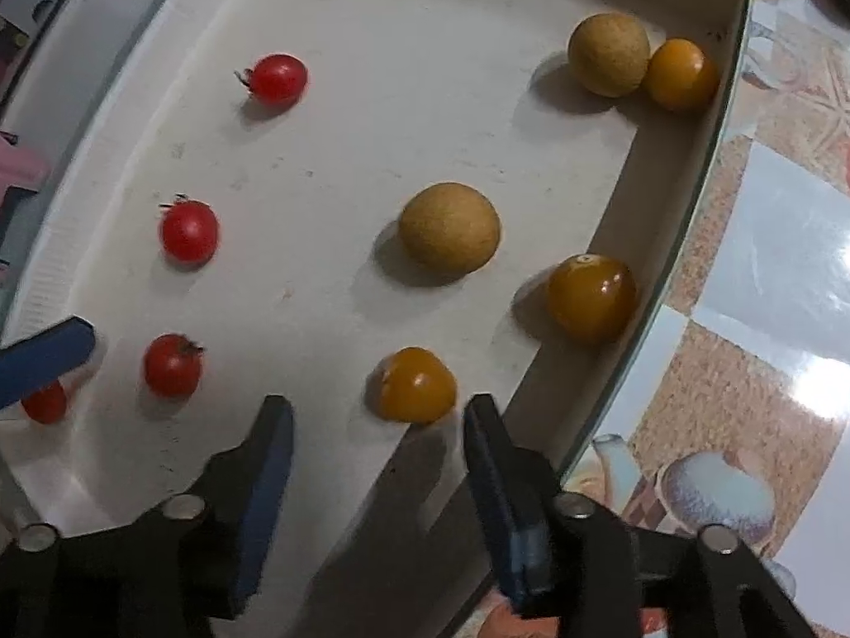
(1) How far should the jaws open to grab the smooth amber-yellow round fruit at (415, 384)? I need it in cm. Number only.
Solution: 2.0
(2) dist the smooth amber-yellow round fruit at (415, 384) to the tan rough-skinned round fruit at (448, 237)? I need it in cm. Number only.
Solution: 3.8
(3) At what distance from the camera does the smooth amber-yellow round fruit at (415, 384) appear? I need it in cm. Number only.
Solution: 12.9
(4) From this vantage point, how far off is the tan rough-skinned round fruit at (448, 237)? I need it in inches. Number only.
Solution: 4.9
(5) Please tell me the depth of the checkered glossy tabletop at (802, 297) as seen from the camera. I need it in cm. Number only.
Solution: 11.1
